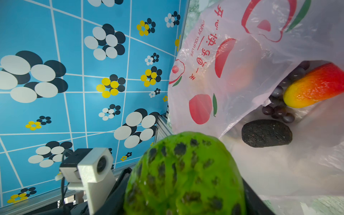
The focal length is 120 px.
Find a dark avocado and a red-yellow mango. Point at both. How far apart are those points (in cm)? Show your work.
Dark avocado: pixel (266, 133), depth ≈ 21.9 cm
Red-yellow mango: pixel (314, 87), depth ≈ 16.9 cm
Gap in the image plane ≈ 7.9 cm
Depth gap = 21.9 - 16.9 = 5.0 cm
Total distance = sqrt(gap in the image plane^2 + depth gap^2) = sqrt(7.9^2 + 5.0^2) = 9.3 cm
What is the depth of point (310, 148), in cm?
20.7
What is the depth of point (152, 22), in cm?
45.4
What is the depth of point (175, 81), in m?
0.27
